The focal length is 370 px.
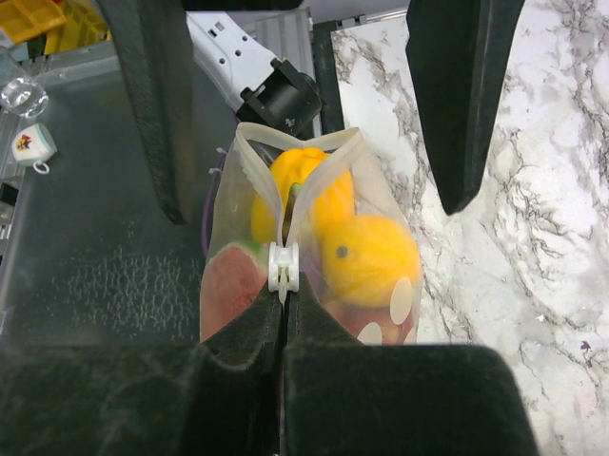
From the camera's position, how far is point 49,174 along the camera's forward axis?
0.61 meters

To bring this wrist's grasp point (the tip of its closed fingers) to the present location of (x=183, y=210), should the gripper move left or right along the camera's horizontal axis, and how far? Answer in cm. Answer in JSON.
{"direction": "left", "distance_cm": 2.5}

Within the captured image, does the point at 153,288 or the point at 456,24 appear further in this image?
the point at 153,288

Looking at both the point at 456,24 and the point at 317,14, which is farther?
the point at 317,14

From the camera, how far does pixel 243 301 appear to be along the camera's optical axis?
6.84 inches

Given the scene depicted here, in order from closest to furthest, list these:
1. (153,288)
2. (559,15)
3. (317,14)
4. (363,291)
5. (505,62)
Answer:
1. (505,62)
2. (363,291)
3. (153,288)
4. (559,15)
5. (317,14)

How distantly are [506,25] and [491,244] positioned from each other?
0.40 meters

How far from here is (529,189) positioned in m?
0.45

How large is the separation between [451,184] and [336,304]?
0.11 metres

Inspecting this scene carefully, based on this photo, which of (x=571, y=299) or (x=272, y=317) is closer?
(x=272, y=317)

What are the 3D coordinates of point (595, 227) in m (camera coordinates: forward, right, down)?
(0.414, 0.324, -0.004)

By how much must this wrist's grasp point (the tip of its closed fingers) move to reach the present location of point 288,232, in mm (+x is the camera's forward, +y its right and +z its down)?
(8, -2, -19)

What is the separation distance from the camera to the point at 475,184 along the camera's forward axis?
9.1 centimetres

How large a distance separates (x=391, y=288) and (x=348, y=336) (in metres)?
0.12

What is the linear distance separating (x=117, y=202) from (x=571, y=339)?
23.87 inches

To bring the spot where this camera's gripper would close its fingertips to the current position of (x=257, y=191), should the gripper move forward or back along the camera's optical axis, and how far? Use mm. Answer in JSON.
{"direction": "forward", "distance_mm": 29}

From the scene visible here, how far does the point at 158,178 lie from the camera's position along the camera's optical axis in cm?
8.4

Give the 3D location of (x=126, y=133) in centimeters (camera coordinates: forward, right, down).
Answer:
(61.0, -29.9, -16.0)

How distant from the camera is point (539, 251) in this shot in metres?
0.42

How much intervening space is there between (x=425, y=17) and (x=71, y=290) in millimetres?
572

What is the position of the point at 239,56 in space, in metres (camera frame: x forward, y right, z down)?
(0.382, -0.070, -0.180)

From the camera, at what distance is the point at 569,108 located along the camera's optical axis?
474 mm

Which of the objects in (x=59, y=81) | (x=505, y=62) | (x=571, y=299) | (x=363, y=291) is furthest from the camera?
(x=59, y=81)

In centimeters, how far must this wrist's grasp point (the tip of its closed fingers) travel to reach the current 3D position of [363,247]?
6.4

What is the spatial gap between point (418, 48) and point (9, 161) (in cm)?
75.6

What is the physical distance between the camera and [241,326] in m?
0.09

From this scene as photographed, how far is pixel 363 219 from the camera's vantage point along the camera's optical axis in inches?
8.05
